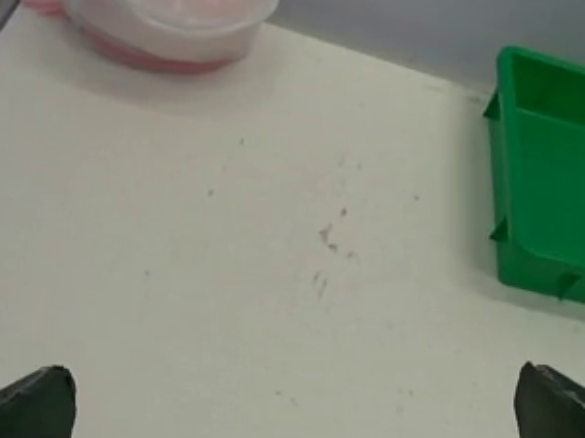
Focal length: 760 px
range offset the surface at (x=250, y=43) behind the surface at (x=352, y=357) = 14cm
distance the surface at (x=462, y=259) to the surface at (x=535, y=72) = 22cm
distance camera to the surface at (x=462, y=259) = 60cm
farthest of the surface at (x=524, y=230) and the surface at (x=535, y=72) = the surface at (x=535, y=72)
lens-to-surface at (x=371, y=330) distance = 54cm
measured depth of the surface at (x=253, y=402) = 49cm
